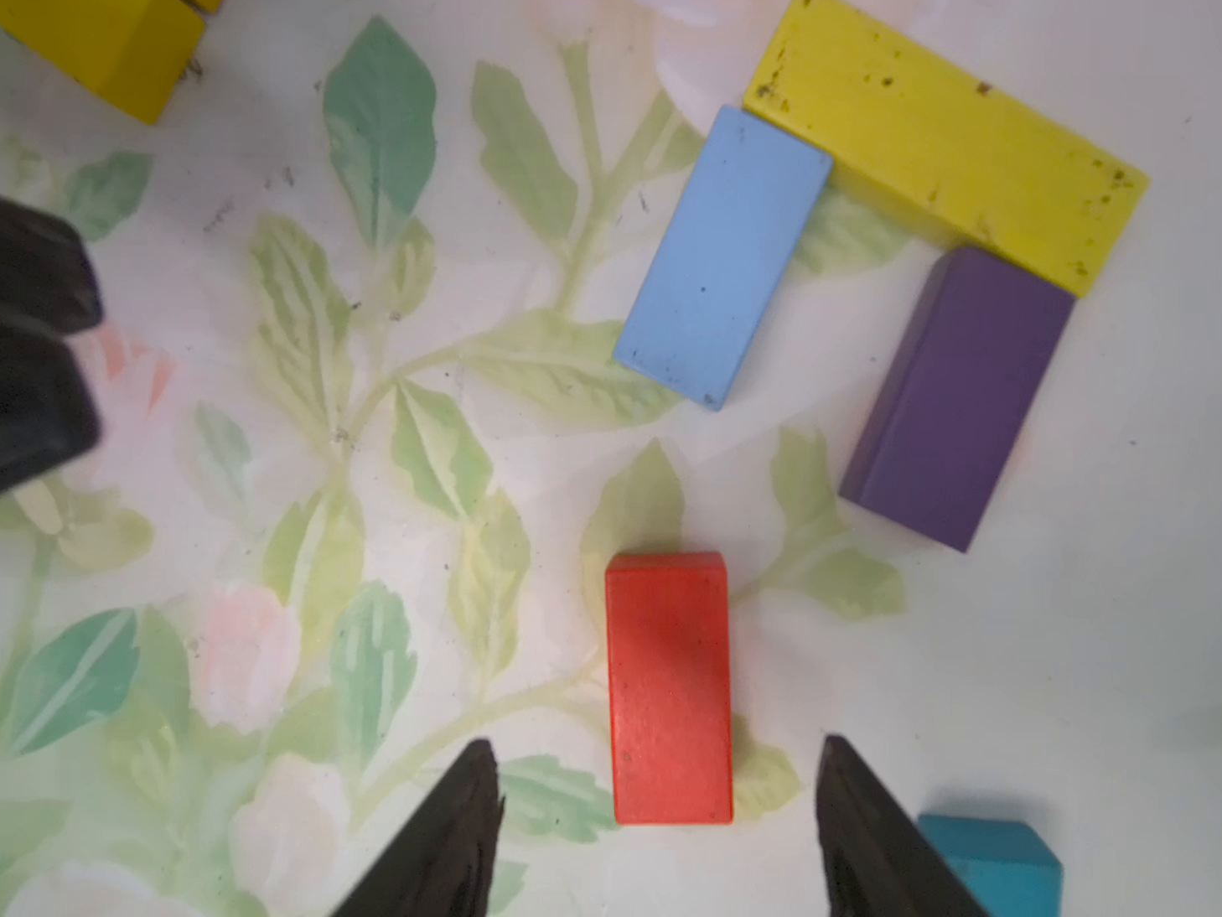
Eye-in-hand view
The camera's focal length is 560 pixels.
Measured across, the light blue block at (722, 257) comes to 28 mm.
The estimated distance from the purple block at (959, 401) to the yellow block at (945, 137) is 55 mm.
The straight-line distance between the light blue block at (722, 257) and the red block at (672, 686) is 94 mm.
